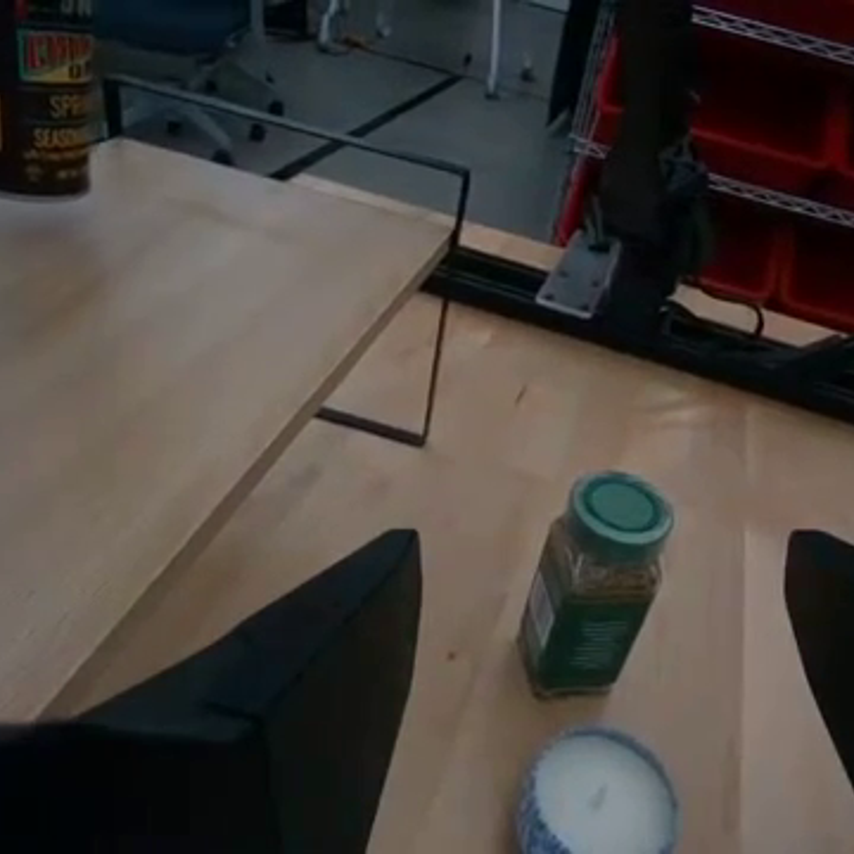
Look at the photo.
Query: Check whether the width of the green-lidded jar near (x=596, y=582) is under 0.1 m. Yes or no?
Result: yes
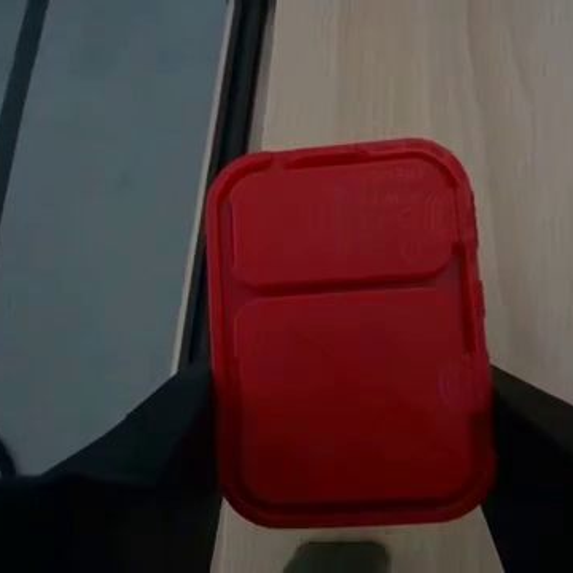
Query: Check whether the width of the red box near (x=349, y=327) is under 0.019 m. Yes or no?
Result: no
